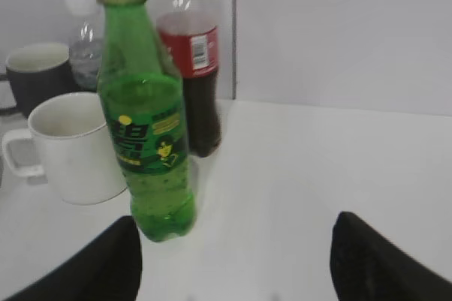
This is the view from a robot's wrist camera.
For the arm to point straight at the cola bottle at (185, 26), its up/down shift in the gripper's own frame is 4.9 centimetres up.
